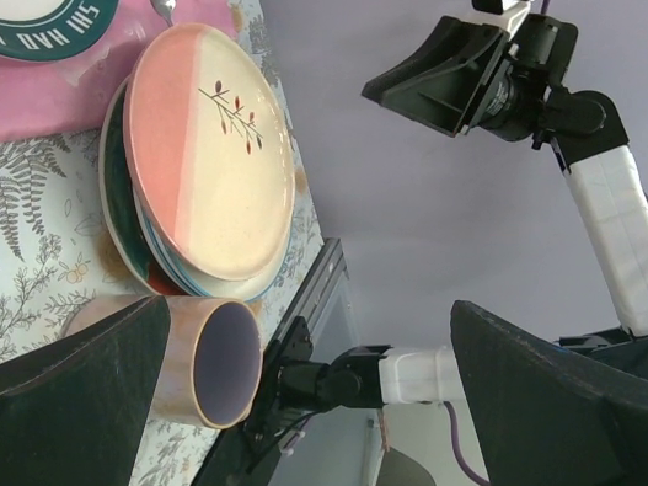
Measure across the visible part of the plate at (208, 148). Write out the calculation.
Actual span ≈ 20.2 cm
Edges: (194, 23), (223, 279)
Span in the image = √((223 - 194)² + (279 - 23)²) = 258 px
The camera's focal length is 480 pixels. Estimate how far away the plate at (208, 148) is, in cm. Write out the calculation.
Depth = focal length · actual span / span in the image = 480 · 20.2 / 258 = 37.6 cm
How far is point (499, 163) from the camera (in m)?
0.67
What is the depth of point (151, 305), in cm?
13.7
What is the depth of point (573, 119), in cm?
43.7
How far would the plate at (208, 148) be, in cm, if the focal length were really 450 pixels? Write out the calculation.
Depth = focal length · actual span / span in the image = 450 · 20.2 / 258 = 35.2 cm
